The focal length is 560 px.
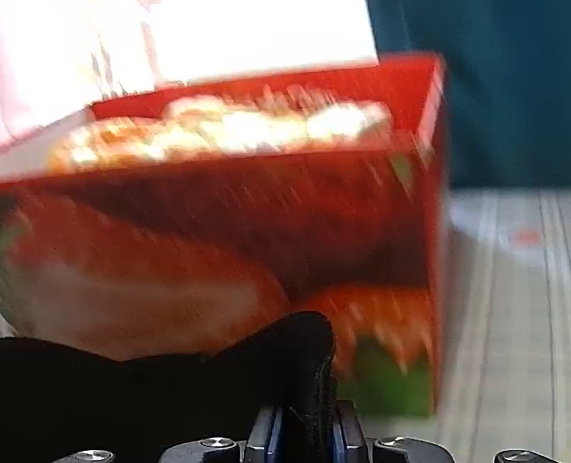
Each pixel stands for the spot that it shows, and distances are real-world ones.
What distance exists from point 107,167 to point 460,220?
298 millimetres

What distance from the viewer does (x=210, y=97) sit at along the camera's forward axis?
447 millimetres

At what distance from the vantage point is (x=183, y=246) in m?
0.235

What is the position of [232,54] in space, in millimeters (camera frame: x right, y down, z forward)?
(-202, -672, 2074)

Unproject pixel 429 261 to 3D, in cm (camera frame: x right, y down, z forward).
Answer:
(5.4, 1.1, 20.8)

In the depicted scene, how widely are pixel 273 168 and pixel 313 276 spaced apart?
4.7 centimetres

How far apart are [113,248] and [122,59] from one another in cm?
82.2

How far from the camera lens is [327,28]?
201.4 cm

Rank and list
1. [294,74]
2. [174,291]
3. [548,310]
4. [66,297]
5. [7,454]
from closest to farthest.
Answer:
[7,454] → [174,291] → [66,297] → [548,310] → [294,74]

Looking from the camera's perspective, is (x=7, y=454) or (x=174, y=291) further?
(x=174, y=291)

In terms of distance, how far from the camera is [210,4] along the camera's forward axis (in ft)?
6.581

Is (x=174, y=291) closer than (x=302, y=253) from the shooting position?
No

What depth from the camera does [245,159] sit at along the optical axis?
0.210 metres

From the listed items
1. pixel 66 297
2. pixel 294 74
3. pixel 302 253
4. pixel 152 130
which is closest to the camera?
pixel 302 253

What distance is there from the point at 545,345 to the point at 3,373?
256mm

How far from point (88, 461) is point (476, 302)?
0.922 feet

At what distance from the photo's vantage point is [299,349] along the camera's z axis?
15.6cm

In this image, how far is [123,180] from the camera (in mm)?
230

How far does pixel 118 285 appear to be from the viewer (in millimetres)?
256

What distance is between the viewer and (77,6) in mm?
859

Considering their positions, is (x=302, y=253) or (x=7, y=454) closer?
(x=7, y=454)

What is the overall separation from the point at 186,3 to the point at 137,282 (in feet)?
6.559

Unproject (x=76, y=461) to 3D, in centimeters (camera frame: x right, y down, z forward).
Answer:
(-3.4, 3.7, 8.3)
